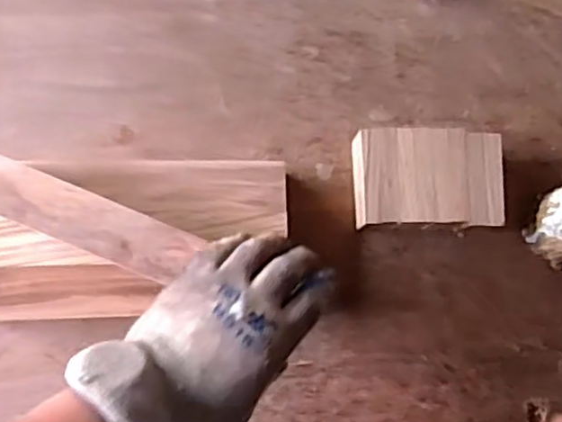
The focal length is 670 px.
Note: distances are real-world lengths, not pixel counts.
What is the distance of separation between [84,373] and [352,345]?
0.916 ft

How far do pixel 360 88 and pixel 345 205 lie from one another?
0.11 meters

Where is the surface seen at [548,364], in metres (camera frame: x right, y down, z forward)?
(0.250, 0.143, 0.607)

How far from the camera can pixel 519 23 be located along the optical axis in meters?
0.65

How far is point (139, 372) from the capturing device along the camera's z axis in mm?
376

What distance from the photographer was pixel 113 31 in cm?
62.3

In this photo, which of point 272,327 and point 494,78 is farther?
point 494,78

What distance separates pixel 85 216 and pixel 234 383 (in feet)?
0.65

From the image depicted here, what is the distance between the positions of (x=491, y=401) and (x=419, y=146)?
9.35 inches

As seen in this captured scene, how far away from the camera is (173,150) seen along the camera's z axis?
612 mm

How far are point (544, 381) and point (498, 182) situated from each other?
193 mm

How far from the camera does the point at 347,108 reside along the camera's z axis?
2.068 ft

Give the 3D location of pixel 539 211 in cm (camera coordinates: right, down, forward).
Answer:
(23.5, 0.0, 60.9)

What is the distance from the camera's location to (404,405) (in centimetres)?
58.6

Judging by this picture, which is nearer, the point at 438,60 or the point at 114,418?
the point at 114,418

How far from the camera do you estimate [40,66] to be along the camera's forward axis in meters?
0.61

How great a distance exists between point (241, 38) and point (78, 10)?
143 mm

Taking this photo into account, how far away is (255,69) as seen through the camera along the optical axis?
24.66 inches

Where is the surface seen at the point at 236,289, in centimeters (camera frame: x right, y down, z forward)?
(-2.7, 4.8, 41.2)

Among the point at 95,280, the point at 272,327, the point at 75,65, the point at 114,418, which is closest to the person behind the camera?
the point at 114,418

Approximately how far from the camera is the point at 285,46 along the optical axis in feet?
2.08

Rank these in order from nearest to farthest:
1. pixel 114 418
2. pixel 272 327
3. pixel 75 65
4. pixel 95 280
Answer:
1. pixel 114 418
2. pixel 272 327
3. pixel 95 280
4. pixel 75 65

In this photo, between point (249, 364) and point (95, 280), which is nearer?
point (249, 364)
